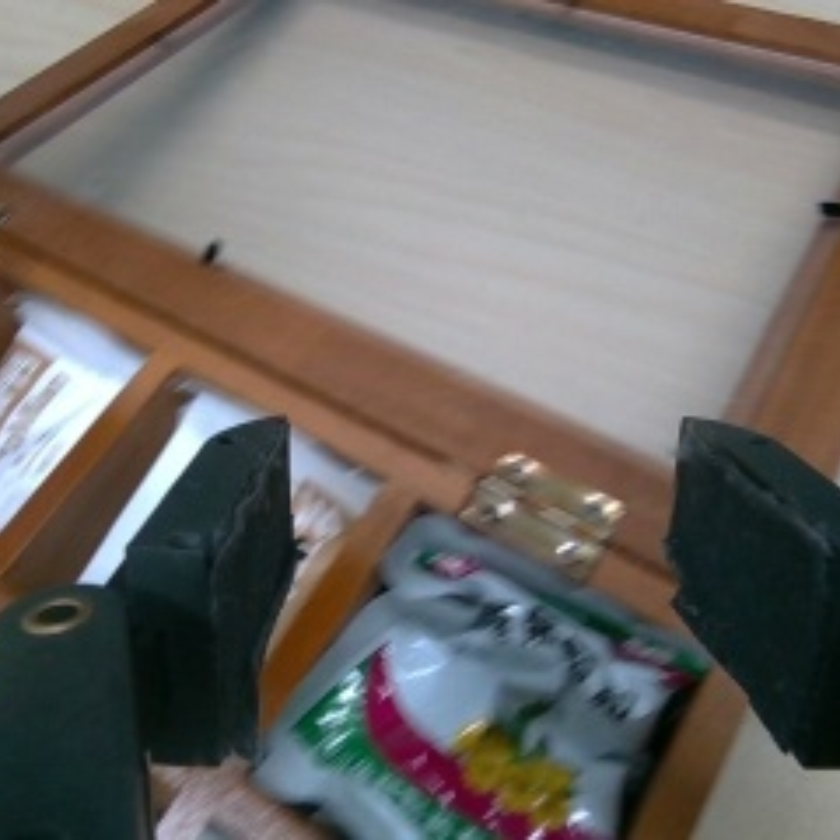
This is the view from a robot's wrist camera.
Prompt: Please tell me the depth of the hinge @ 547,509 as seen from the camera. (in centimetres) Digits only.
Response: 13.4

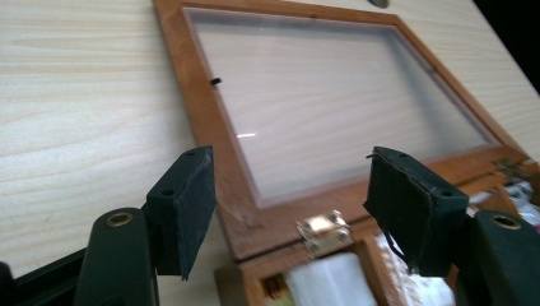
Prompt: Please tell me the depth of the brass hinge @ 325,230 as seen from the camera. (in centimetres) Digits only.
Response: 12.6

